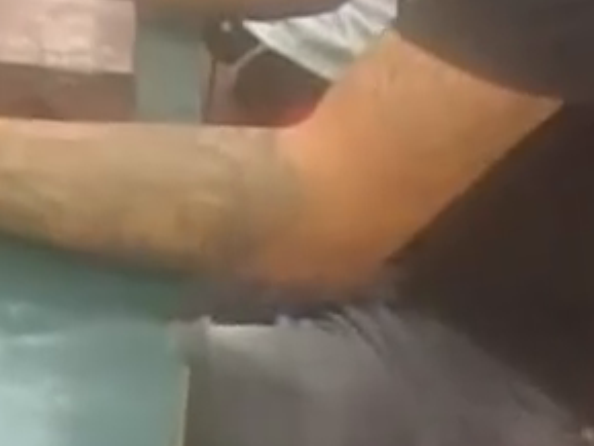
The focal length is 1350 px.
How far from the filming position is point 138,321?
0.68 meters

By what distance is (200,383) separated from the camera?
83.5 centimetres

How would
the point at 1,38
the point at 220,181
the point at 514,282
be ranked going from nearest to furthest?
the point at 220,181 < the point at 514,282 < the point at 1,38

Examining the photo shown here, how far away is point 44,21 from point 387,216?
0.34 metres

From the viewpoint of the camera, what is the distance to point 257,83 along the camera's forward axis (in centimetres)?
159.9

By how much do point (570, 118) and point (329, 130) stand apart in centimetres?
12.5

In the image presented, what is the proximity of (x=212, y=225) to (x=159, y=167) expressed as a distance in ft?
0.16

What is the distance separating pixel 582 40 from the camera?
69.1 cm

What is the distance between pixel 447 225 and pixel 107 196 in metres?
0.18

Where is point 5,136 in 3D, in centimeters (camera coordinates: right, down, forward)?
(-15.6, -4.6, 71.7)

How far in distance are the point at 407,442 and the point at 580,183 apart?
0.717ft

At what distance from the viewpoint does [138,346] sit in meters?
0.66

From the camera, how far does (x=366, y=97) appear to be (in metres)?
0.71

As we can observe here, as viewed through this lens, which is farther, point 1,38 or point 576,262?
point 1,38

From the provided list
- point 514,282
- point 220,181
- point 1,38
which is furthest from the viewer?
point 1,38

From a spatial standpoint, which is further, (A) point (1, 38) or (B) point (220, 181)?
(A) point (1, 38)

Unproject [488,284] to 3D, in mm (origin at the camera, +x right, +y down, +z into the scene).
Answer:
(110, 36, 793)

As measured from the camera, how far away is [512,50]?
2.246 ft

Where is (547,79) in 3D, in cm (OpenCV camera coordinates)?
(12.5, -7.2, 69.4)

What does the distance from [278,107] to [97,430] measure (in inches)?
42.30

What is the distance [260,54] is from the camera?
156.1cm

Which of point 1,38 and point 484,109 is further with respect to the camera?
point 1,38

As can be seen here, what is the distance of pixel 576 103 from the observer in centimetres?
71.0
